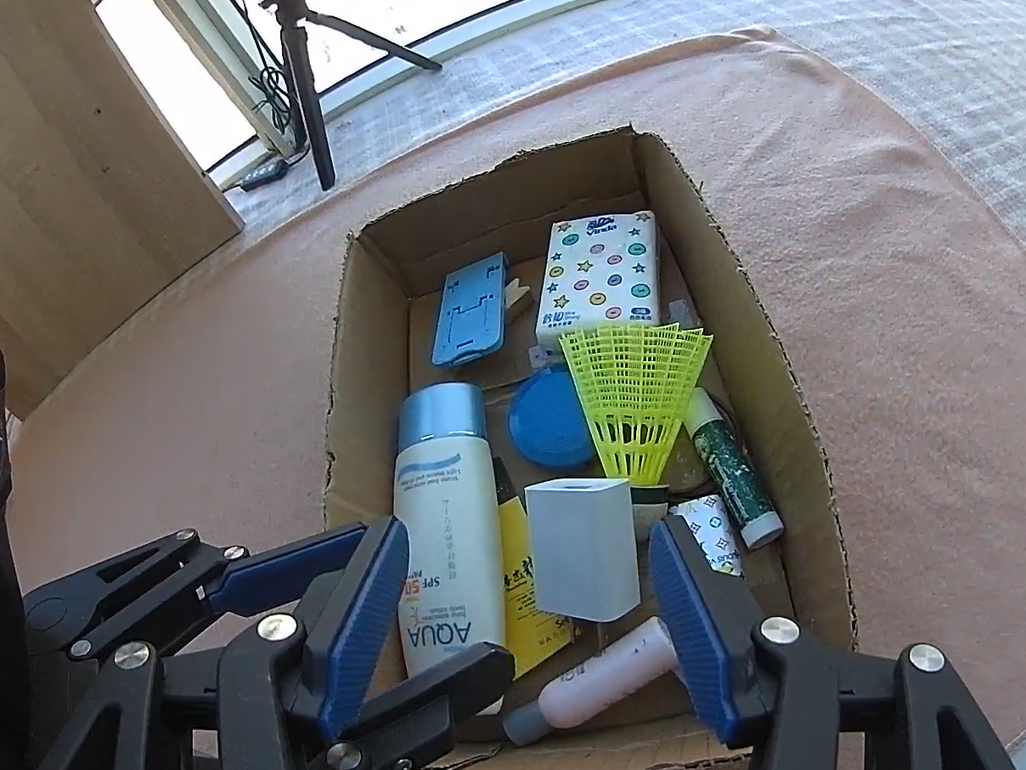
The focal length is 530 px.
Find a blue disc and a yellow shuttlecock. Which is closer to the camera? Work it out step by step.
Blue disc: pixel (549, 432), depth ~ 22.4 cm
Yellow shuttlecock: pixel (634, 374), depth ~ 19.9 cm
Depths: 19.9 < 22.4
Answer: yellow shuttlecock
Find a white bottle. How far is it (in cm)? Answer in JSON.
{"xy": [446, 478], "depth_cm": 21.1}
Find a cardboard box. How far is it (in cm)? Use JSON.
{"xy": [398, 259], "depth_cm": 28.7}
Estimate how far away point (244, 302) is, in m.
0.392
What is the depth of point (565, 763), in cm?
13.5
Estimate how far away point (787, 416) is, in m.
0.158
